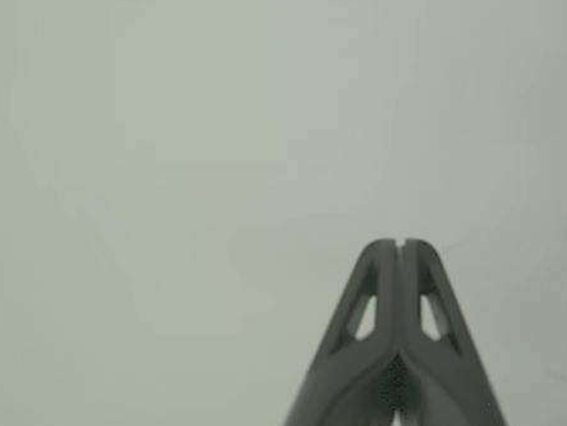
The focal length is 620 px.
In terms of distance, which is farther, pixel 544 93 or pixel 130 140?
pixel 130 140

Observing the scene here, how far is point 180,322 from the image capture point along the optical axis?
0.811 metres

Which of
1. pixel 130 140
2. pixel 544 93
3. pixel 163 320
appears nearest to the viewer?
pixel 544 93

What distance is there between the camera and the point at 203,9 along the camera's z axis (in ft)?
2.001

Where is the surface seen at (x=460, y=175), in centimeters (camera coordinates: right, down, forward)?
(19.3, -4.2, 66.3)

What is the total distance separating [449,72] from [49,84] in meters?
0.396

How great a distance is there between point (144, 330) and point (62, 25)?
0.375m

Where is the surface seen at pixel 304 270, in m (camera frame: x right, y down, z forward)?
(0.025, 0.069, 0.751)

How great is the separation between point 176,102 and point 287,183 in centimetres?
14.0

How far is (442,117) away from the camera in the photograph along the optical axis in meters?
0.632

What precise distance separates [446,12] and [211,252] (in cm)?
37.7

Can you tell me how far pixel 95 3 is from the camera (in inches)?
24.41

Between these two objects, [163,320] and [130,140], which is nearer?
[130,140]

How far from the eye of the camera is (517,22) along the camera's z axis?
0.574 metres

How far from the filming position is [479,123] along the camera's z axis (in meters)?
0.630

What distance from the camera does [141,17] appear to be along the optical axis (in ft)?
2.040

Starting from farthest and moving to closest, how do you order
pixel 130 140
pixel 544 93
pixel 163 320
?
1. pixel 163 320
2. pixel 130 140
3. pixel 544 93

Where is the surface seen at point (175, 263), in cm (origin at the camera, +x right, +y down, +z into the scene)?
(-12.3, 5.8, 76.4)

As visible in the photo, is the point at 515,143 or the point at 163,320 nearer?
the point at 515,143

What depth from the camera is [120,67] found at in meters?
0.650

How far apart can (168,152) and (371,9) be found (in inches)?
10.26

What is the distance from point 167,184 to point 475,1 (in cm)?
37.5

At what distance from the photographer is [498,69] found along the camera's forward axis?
60.0cm
